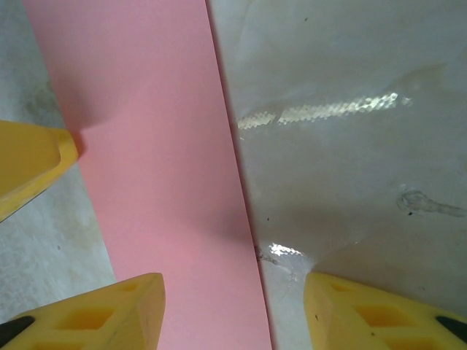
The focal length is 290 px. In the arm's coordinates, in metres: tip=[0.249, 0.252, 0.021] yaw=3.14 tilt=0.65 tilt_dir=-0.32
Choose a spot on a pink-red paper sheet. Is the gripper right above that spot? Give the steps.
Pink-red paper sheet: at (153, 160)
Spot straight below the gripper: (256, 267)
Offset right in the image: about -0.051 m
Offset up in the image: about 0.034 m
Image right, in the arm's axes = (cos(yaw), sin(yaw)) = (cos(3.14), sin(3.14)) = (-1.000, 0.002)
Image up, in the arm's axes = (-sin(yaw), cos(yaw)) = (-0.002, -1.000)
Move = offset right * image right + offset up * image up = -0.051 * (-1.000, 0.002) + 0.034 * (-0.002, -1.000) = (0.051, -0.034) m
Goal = tip + move = (0.249, 0.252) + (0.051, -0.034) = (0.300, 0.218) m
Length of the move = sqrt(0.051^2 + (-0.034)^2) = 0.061 m
Lined up (within 0.02 m)? 0.061 >= 0.02, so no
